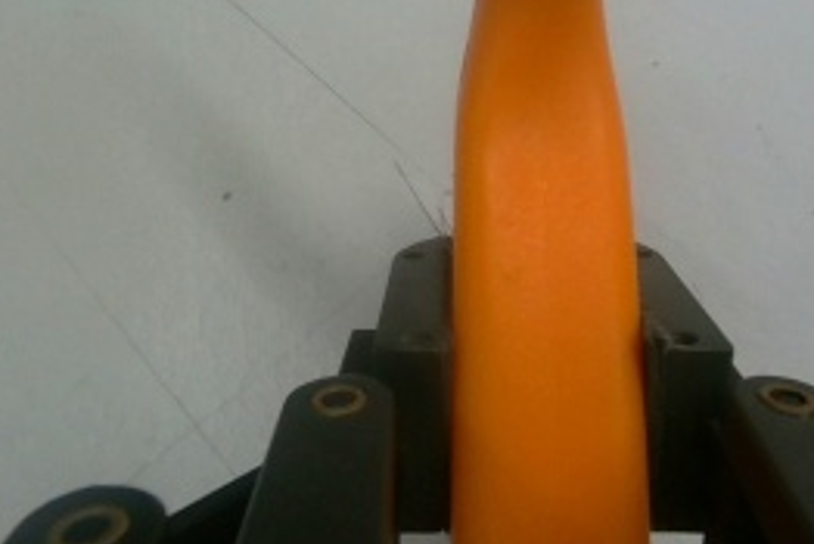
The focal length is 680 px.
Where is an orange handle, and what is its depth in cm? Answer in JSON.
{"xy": [551, 517], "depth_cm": 7.4}
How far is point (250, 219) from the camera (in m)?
0.195
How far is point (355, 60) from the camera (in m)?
0.222
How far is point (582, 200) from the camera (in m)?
0.087
